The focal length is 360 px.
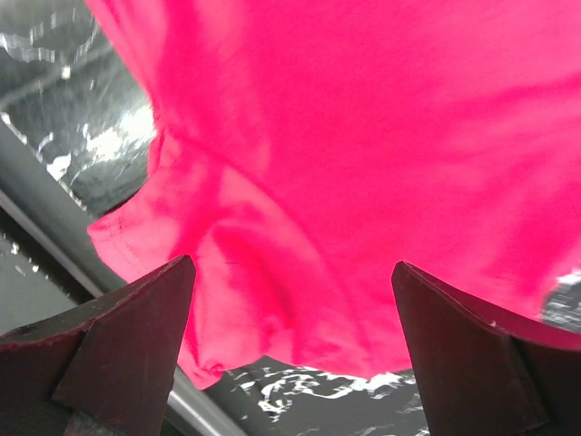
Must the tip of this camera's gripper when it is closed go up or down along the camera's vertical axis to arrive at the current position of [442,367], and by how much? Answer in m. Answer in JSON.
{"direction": "down", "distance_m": 0.022}

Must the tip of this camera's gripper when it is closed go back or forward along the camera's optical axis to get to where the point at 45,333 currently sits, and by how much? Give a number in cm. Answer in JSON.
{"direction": "back", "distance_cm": 7.6}

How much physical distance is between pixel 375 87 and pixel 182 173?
0.101 m

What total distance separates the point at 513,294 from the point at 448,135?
12.2cm

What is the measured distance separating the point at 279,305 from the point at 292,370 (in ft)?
0.237

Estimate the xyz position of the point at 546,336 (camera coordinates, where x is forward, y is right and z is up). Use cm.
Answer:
(7.1, 5.1, -2.3)

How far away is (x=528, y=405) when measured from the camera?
0.208 feet

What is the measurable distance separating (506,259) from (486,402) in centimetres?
17.3

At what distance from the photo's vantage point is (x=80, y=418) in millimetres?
73

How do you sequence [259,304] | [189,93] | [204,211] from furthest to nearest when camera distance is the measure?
[259,304] → [204,211] → [189,93]

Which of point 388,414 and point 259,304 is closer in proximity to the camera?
point 259,304

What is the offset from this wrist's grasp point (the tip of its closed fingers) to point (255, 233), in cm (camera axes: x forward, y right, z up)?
(4.6, -1.9, 1.3)

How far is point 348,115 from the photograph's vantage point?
0.171 metres

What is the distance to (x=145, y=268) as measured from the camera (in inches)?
7.45

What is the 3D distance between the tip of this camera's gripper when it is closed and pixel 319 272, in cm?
6.9

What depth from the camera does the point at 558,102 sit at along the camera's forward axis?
0.588 feet

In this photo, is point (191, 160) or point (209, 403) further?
point (209, 403)

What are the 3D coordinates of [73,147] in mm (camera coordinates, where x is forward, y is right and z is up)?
(168, -105, 35)

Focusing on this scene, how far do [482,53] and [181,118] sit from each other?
0.471 feet

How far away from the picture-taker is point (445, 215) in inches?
8.02

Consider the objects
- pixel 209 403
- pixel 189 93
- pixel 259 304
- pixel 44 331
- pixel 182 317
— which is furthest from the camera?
pixel 209 403

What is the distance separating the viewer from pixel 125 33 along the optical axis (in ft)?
0.482

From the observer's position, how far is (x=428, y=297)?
0.359ft

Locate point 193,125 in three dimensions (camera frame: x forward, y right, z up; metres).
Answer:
(0.167, -0.047, 0.045)

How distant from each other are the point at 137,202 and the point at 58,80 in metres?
0.062

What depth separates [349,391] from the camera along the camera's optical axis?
0.277 metres
